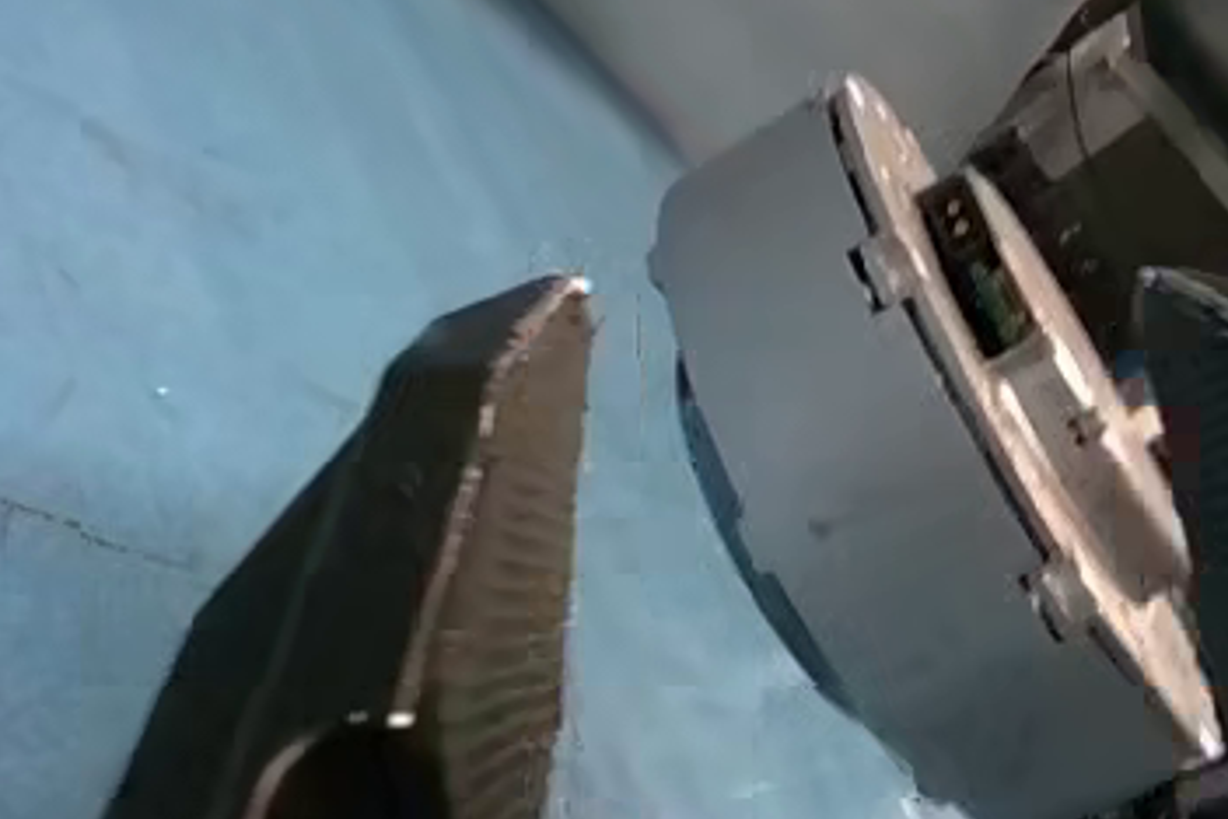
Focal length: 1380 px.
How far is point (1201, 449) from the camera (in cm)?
9.6
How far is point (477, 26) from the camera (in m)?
0.586
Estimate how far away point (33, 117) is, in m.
0.230
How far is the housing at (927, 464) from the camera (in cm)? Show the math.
True size ≈ 7.2 cm
Endpoints: (728, 151), (1136, 792)
Apparent size = √((1136 − 728)² + (792 − 151)²) = 760 px
Depth = focal length × true size / apparent size = 1380 × 7.2 / 760 = 13.1 cm
